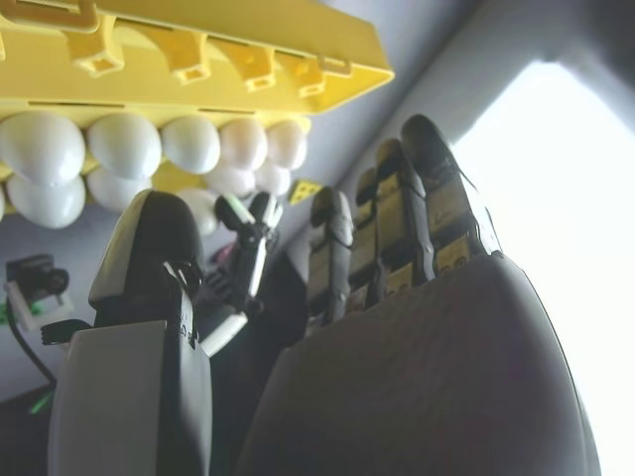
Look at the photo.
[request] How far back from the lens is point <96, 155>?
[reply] Point <96, 155> sits about 196 mm away.
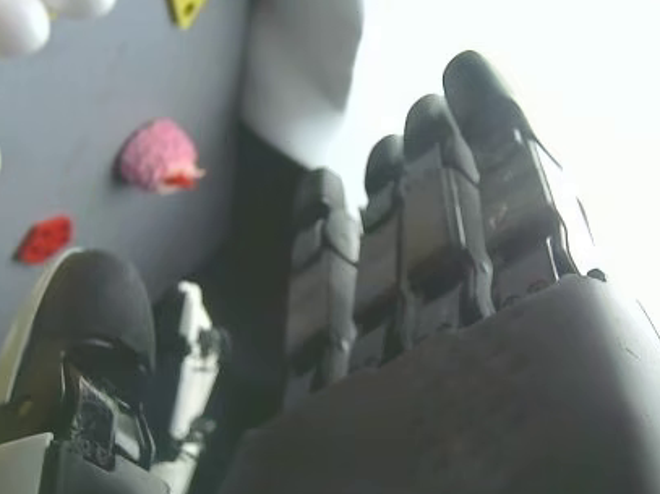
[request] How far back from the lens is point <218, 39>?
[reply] Point <218, 39> sits about 485 mm away.
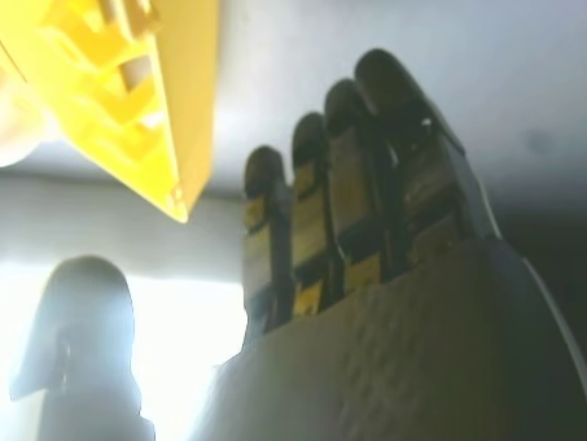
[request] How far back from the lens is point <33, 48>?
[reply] Point <33, 48> sits about 192 mm away.
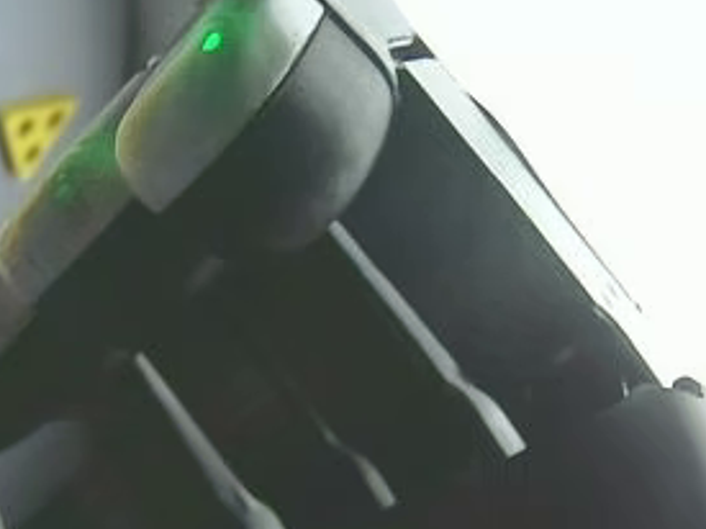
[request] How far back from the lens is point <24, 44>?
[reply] Point <24, 44> sits about 404 mm away.
